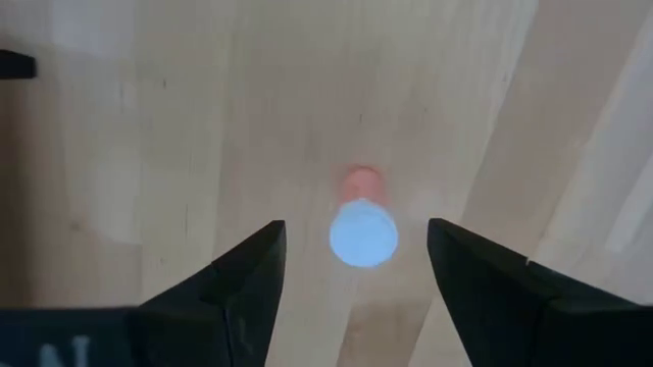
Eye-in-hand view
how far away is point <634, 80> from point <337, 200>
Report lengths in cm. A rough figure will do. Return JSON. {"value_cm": 16}
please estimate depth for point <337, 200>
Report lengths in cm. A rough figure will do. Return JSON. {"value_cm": 19}
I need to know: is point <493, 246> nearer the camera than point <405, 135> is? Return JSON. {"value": true}
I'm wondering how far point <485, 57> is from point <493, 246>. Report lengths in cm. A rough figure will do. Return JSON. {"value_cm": 11}
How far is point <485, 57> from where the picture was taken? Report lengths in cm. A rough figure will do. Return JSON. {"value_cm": 16}
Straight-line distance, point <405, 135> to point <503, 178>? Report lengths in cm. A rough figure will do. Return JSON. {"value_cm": 6}
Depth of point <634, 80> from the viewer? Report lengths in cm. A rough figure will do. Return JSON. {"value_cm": 16}
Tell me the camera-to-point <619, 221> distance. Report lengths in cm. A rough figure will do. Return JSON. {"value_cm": 18}
